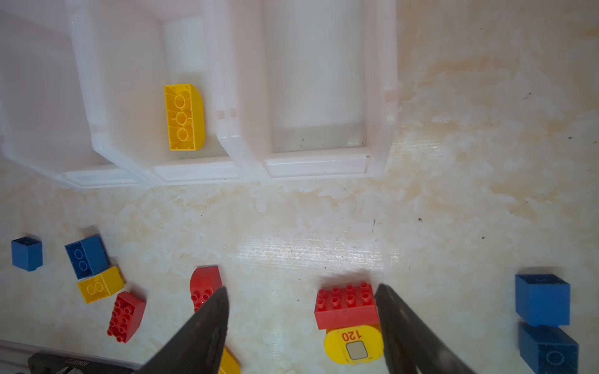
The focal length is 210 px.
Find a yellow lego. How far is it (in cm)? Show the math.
Location: (182, 95)
Opposite edges: (167, 119), (203, 115)
Apparent size = √((203 - 167)² + (119 - 115)²) = 36 px
Real size ≈ 3.9 cm
Distance from the camera = focal length × real size / apparent size = 210 × 3.9 / 36 = 22.8 cm
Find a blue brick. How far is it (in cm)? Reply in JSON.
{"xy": [547, 348], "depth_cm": 19.2}
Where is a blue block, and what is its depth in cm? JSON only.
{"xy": [541, 291], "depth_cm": 19.2}
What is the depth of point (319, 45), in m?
0.210
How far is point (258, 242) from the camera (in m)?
0.256
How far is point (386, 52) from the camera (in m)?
0.133
